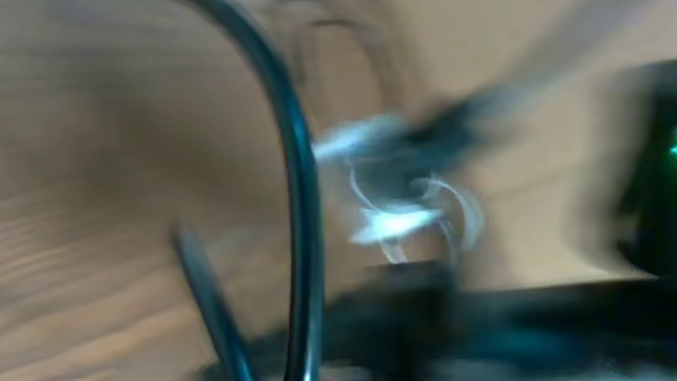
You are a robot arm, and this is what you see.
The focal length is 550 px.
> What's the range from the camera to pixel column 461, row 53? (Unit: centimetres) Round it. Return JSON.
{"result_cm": 83}
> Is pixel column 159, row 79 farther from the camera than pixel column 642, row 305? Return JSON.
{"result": true}
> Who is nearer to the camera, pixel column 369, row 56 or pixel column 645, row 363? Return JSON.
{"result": "pixel column 645, row 363"}
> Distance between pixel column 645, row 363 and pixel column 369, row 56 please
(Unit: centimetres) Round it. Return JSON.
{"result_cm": 61}
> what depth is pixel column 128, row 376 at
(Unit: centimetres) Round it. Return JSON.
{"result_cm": 35}
